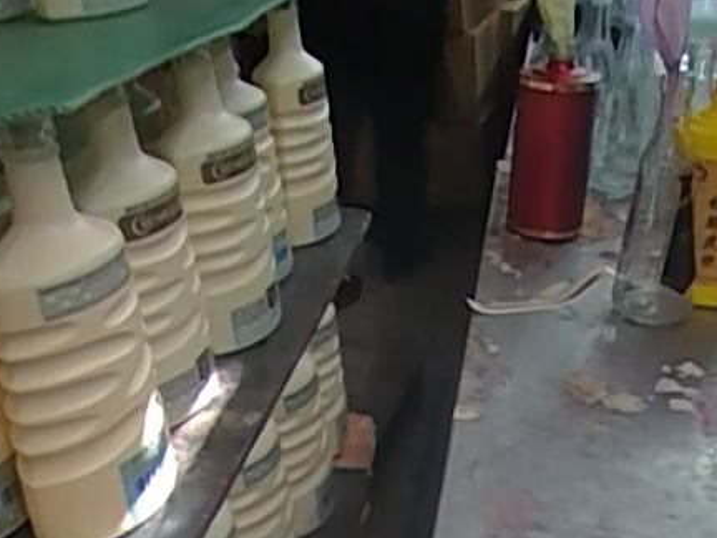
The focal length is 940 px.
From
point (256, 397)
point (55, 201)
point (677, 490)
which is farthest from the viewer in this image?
point (256, 397)

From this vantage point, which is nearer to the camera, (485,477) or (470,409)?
(485,477)

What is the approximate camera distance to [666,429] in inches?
26.35

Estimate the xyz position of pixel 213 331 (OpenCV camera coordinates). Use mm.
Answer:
(-110, 47, 716)

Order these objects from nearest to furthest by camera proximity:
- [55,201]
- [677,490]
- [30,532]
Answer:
1. [55,201]
2. [30,532]
3. [677,490]

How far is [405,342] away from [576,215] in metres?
0.957

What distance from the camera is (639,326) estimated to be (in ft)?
2.654

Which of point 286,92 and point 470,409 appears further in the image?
point 286,92

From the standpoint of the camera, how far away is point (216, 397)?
0.686 meters

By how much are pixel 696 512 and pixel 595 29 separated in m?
0.489

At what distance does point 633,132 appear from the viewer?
0.998 meters

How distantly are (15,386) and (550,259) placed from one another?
0.569m

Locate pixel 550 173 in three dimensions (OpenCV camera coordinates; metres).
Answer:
(0.186, -0.093, 0.909)

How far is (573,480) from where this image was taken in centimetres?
61.7

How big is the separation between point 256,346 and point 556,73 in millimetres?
350

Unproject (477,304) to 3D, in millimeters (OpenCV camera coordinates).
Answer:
(104, 31, 817)

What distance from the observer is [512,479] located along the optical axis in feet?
2.040

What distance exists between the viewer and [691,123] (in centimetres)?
73.5

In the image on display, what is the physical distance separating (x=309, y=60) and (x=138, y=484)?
1.367ft

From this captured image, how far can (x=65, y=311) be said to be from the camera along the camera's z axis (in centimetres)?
48.4

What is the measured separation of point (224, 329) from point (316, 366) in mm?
223

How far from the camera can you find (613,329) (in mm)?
811

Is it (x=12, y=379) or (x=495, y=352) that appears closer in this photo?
(x=12, y=379)
